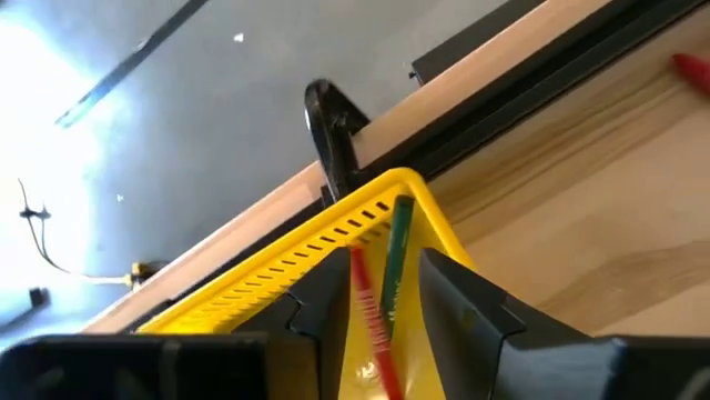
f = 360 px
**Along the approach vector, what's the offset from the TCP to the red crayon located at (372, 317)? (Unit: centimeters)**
4.4 cm.

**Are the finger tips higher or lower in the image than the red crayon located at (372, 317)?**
Higher.

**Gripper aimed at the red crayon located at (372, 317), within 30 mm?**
No.

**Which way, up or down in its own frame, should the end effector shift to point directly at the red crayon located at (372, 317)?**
Down.

